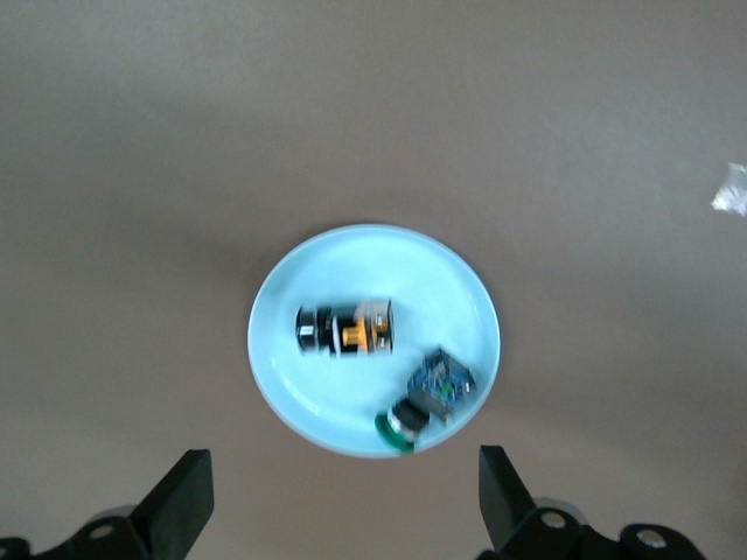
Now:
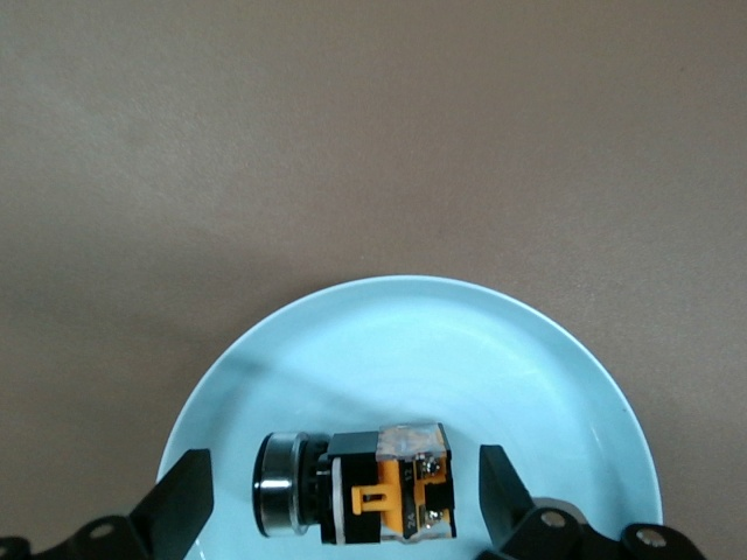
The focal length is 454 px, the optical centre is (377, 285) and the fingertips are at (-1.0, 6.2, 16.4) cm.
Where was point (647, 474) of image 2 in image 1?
[495, 326]
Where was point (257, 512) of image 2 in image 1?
[299, 341]
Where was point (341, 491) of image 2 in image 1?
[337, 332]
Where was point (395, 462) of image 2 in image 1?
[363, 320]
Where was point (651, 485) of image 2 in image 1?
[496, 332]
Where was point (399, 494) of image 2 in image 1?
[365, 334]
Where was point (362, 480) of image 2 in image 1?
[348, 326]
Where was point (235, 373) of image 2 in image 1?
[283, 274]
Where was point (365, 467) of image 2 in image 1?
[349, 321]
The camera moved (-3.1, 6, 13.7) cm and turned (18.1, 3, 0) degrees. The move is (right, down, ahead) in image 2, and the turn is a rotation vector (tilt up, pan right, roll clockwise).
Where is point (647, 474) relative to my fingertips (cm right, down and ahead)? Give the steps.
Same point in image 1: (495, 326)
Lens distortion: small
Corrected for the turn = (495, 326) rotated by (-18.1, -3, 0) degrees = (478, 479)
Disparity in x = 478 - 647 = -169 px
Pixels from centre = 478 - 377 = 101 px
Depth = (focal length · move right - pixels from centre · move ahead) / disparity = (454 · (-3.1) - 101 · 13.7) / (-169) = (-1407.4 - 1383.7) / (-169) = -2791.1 / (-169) = 16.5 cm
Right of the camera ≈ 9.9 cm
Down from the camera ≈ 7.0 cm
Offset = (right, down, depth) - fingertips = (9.9, 7.0, 16.5) - (-1.0, 6.2, 16.4) = (10.9, 0.8, 0.1) cm
If I closed now, would that point be between the fingertips? no
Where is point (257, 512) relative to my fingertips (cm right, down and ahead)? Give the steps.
Same point in image 1: (299, 341)
Lens distortion: small, but the shift is too small to rely on once the turn is undone
Depth ≈ 14.9 cm
Right of the camera ≈ -4.0 cm
Down from the camera ≈ 7.6 cm
Offset = (right, down, depth) - fingertips = (-4.0, 7.6, 14.9) - (-1.0, 6.2, 16.4) = (-3.0, 1.4, -1.5) cm
If I closed now, would that point be between the fingertips? maybe
